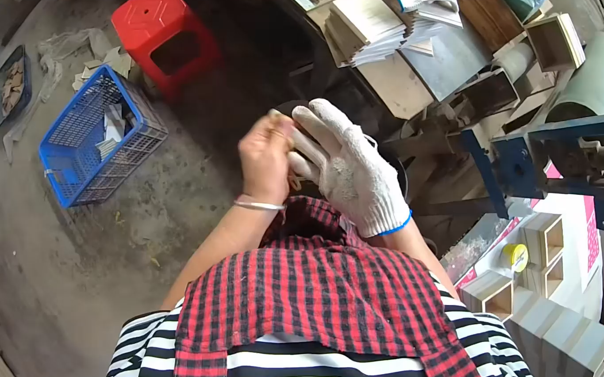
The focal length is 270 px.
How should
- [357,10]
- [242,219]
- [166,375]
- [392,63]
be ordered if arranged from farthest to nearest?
[392,63]
[357,10]
[242,219]
[166,375]

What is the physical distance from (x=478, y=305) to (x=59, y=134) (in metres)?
1.875

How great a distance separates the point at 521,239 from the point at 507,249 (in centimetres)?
7.6

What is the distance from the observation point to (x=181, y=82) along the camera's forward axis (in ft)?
3.734

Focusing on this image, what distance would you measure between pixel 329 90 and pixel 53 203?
1791 millimetres

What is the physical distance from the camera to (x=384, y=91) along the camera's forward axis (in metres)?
0.544

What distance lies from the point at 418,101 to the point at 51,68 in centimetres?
221.3

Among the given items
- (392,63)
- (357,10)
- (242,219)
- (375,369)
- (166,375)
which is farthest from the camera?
(392,63)

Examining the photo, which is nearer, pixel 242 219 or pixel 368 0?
pixel 242 219

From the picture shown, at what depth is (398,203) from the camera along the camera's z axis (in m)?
0.293

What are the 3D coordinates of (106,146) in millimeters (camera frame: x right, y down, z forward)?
(-996, -229, 1128)

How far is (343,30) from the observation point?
472 millimetres

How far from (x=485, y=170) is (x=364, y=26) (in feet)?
1.415

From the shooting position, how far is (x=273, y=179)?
12.47 inches

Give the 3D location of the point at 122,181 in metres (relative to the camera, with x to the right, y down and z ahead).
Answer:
(-0.955, -0.044, 1.229)

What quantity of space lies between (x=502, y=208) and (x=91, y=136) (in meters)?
1.844

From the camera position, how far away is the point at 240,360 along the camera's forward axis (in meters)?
0.160

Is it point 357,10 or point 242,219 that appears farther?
point 357,10

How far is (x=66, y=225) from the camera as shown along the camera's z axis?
1.193 meters

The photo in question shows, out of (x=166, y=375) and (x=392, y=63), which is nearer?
(x=166, y=375)

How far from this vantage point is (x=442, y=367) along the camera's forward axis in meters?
0.152

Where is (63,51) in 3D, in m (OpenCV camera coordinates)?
(-1.640, -1.010, 1.167)

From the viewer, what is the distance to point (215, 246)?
0.315 m
